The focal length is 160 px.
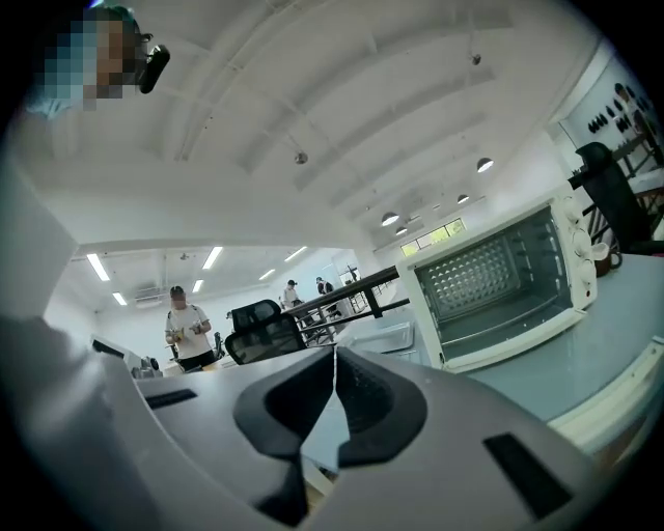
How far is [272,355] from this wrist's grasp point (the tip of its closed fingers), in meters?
1.000

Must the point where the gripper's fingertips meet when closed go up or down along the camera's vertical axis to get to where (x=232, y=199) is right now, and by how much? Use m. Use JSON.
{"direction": "up", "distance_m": 1.190}

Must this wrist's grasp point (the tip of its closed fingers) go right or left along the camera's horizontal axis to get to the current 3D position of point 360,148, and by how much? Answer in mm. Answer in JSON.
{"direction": "right", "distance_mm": 558}

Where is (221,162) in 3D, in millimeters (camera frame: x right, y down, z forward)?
(-1955, -1853, 2023)

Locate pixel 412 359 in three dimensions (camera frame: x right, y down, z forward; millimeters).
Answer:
(216, 251, 382)

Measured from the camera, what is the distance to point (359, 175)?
145.75 inches

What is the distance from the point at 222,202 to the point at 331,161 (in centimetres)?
239.0

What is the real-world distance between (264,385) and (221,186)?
298.9 cm

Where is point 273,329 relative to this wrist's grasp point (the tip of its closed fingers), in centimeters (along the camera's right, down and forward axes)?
(-41.9, 35.2, 89.1)

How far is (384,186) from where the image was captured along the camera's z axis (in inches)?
166.11

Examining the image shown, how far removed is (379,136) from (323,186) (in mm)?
1764

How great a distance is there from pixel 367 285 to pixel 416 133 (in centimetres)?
409.8

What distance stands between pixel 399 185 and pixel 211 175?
15.517 feet

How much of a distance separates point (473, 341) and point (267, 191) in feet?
11.623

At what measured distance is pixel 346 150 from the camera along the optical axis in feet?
9.587

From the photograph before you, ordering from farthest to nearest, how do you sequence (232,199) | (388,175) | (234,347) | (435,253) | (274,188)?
(388,175) → (274,188) → (232,199) → (234,347) → (435,253)

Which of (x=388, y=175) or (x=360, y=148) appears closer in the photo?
(x=360, y=148)

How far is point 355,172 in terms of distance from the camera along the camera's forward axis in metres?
3.572

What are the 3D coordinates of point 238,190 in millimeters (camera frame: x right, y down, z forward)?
(-1664, -1367, 2259)

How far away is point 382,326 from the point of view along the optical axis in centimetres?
74.9

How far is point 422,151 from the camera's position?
324.5cm

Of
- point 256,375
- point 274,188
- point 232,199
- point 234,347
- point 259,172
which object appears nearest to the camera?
point 256,375

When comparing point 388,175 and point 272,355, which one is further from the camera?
point 388,175

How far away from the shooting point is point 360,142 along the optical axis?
280.9 cm

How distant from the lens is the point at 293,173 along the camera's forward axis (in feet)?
9.848

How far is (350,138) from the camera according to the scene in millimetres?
2657

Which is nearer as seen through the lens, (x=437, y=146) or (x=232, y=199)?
(x=232, y=199)
